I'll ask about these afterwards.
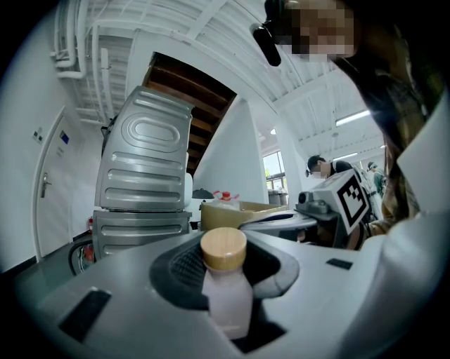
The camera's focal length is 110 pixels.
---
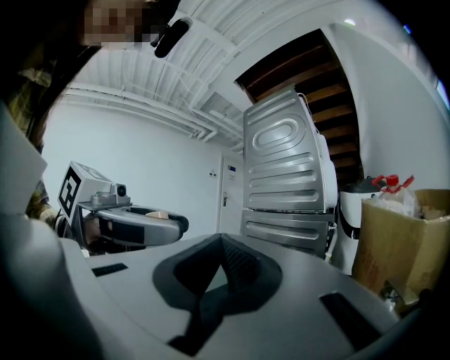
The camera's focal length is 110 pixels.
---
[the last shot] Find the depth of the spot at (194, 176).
201.7 cm
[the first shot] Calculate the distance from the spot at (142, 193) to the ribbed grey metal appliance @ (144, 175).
9.4 cm
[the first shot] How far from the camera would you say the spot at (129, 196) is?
40.2 cm
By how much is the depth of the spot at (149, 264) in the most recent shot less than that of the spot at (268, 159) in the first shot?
453.8 cm
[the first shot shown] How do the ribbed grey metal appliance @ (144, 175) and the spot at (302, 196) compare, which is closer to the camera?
The spot at (302, 196)
